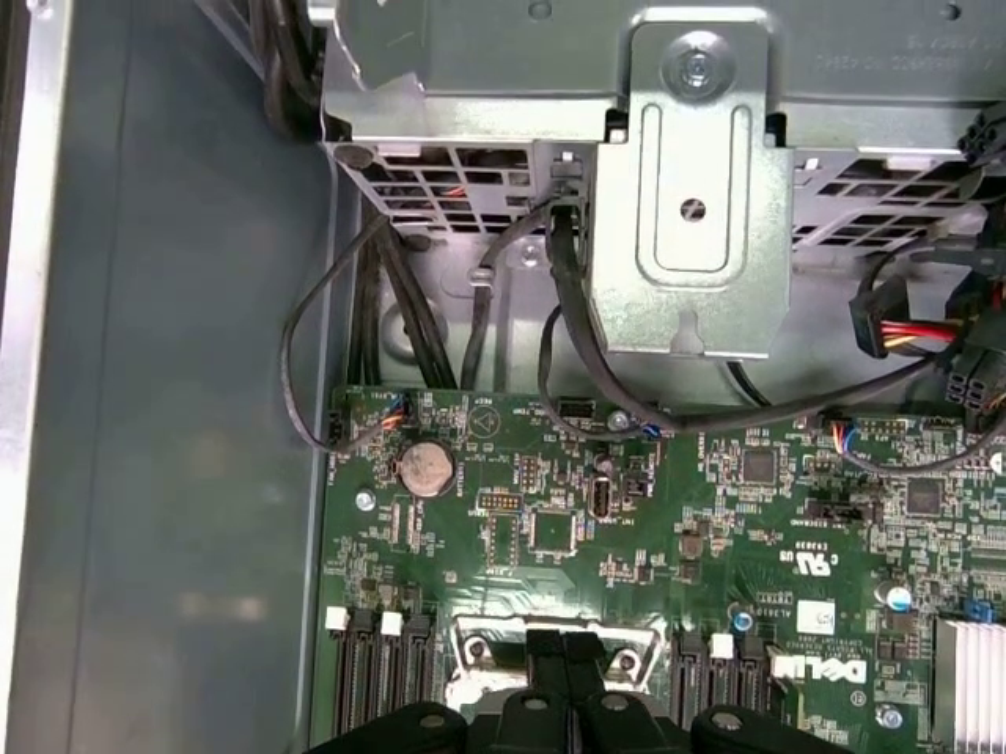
Q1. Tell which is farther away: the coin battery or the metal drive cage.
A1. the coin battery

Q2. the coin battery broader than 1 cm
Write 1 for yes and 0 for no.
A2. 1

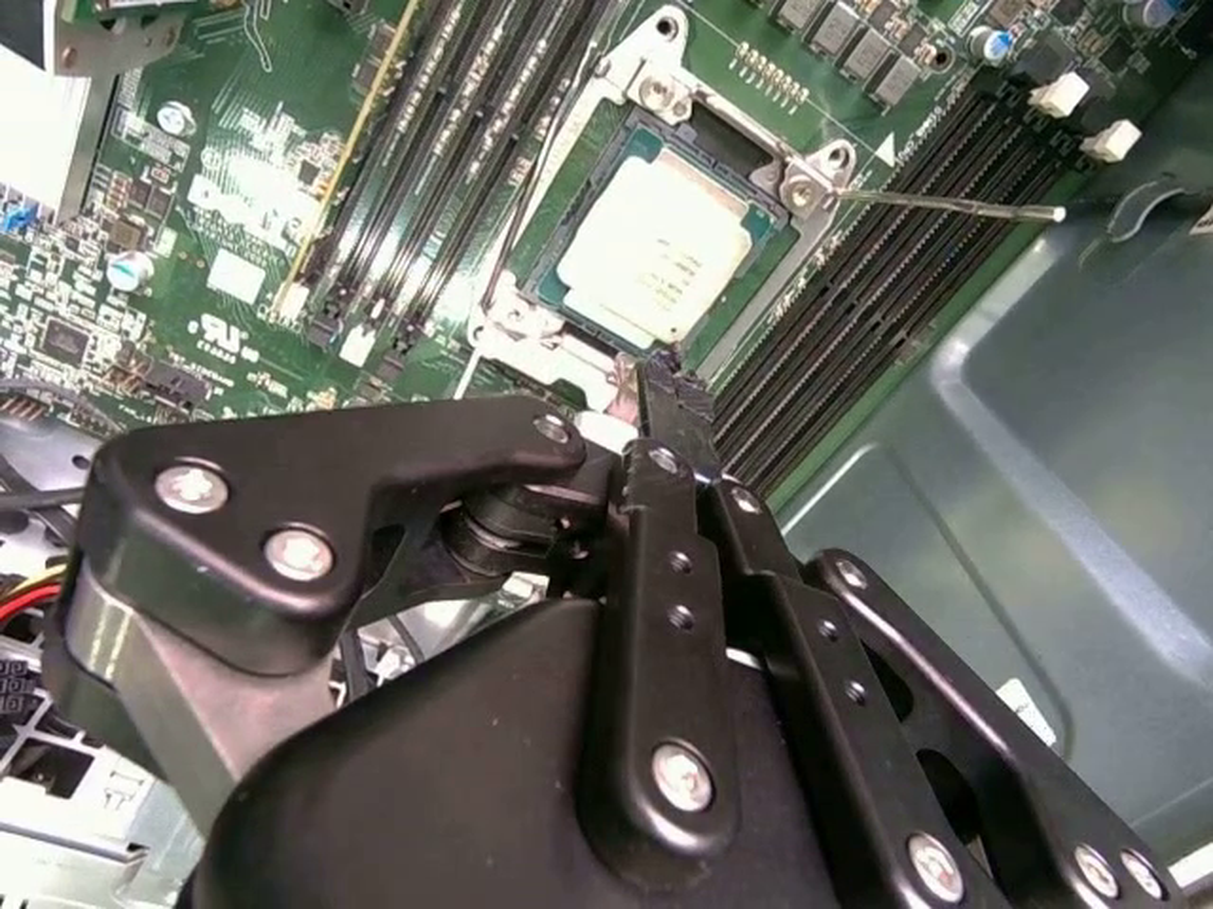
Q3. the cpu broader than 2 cm
Write 1 for yes and 0 for no.
A3. 1

